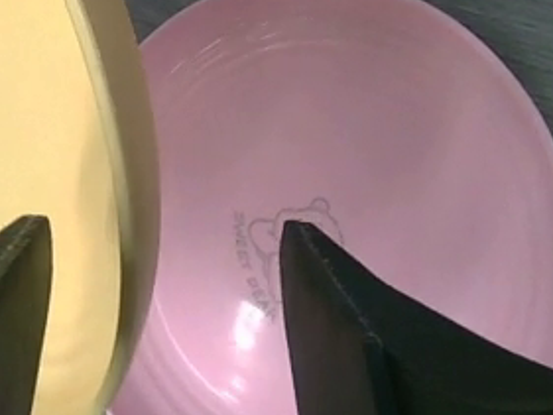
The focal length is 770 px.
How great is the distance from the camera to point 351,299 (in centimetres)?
10.3

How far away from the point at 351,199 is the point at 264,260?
42 millimetres

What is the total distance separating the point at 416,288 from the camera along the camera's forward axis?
0.918ft

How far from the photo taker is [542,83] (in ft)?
0.91

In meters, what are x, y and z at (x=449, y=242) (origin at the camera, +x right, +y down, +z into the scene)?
(0.058, 0.011, 0.274)

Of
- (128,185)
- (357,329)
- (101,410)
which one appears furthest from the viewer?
(101,410)

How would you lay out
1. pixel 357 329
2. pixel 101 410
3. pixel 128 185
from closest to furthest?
pixel 357 329
pixel 128 185
pixel 101 410

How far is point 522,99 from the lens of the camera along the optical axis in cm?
24.1

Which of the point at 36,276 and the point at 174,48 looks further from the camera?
the point at 174,48

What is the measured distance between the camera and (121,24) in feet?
0.39

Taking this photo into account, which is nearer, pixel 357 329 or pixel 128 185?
pixel 357 329

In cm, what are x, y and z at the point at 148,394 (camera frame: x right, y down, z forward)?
(-5.2, 7.5, 31.5)

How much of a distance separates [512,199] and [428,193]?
2.9 centimetres

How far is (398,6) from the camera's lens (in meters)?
0.26

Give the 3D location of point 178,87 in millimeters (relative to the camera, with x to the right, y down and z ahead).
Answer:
(-40, -48, 306)

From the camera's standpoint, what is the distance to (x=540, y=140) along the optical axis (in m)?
0.24

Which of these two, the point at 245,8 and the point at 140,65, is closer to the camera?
the point at 140,65

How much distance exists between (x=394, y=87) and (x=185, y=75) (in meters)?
0.08

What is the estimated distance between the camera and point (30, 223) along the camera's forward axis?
0.441 feet

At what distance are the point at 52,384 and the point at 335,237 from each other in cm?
14.2

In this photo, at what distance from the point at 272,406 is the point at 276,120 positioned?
10.9cm

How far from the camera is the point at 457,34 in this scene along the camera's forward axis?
249mm

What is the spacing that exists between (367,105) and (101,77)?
0.18 metres
